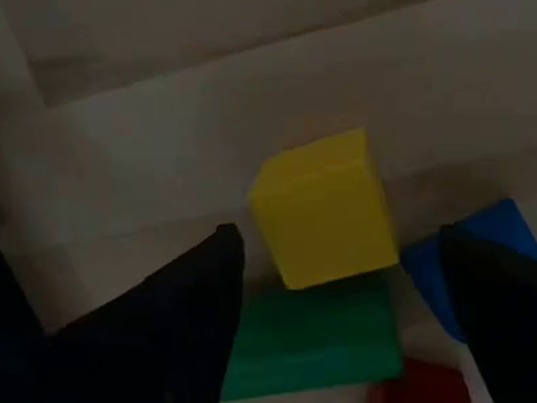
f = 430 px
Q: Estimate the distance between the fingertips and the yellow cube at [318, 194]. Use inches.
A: 0.7in
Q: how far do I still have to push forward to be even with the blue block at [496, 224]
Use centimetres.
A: 1.0cm
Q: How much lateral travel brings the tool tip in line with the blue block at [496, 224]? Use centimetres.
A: Right: 4.2cm
